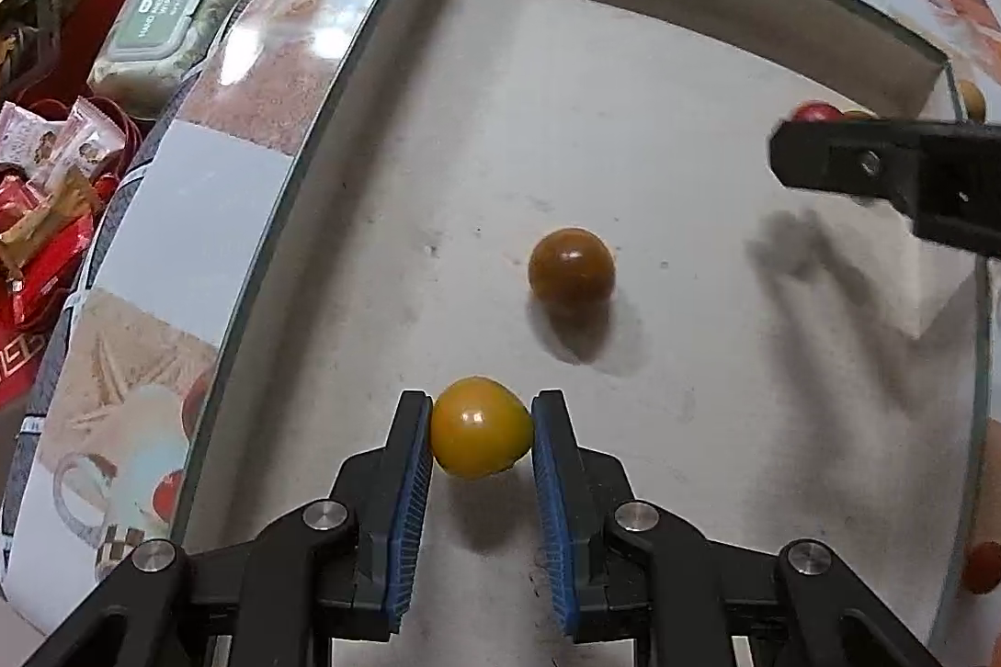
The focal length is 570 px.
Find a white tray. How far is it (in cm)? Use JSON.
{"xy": [661, 65], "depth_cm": 18.4}
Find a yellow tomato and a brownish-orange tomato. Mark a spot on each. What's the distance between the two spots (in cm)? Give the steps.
Yellow tomato: at (479, 426), depth ≈ 10.7 cm
Brownish-orange tomato: at (569, 265), depth ≈ 13.8 cm
Difference across the image ≈ 3.8 cm
Depth difference = 13.8 - 10.7 = 3.1 cm
Distance = √(difference across the image² + depth difference²) = √(3.8² + 3.1²) = 4.9 cm
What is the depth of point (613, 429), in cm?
14.4
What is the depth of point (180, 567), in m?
0.06
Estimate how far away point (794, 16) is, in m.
0.18
